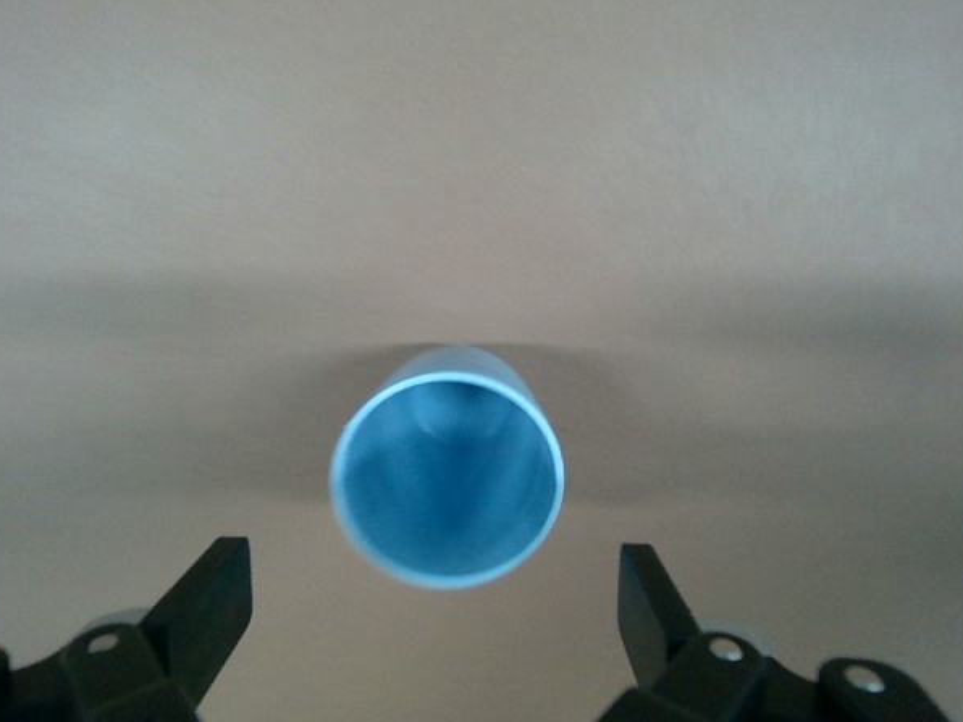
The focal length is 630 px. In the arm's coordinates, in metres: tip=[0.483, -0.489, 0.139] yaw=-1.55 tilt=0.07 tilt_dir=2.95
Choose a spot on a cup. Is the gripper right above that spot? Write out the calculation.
Cup: pixel (446, 465)
Spot straight below the gripper: (458, 422)
Gap right in the picture: about -0.005 m
Gap up in the picture: about -0.017 m
Picture right, in the arm's axes = (cos(yaw), sin(yaw)) = (cos(-1.55), sin(-1.55)) = (0.021, -1.000)
Picture up, in the arm's axes = (-sin(yaw), cos(yaw)) = (1.000, 0.021)
Move = gap right * picture right + gap up * picture up = -0.005 * (0.021, -1.000) + (-0.017) * (1.000, 0.021) = (-0.017, 0.005) m
Target = tip + move = (0.483, -0.489) + (-0.017, 0.005) = (0.466, -0.484) m
Distance to move = sqrt((-0.017)^2 + 0.005^2) = 0.018 m
Lined up (within 0.02 m)? 0.018 < 0.02, so yes
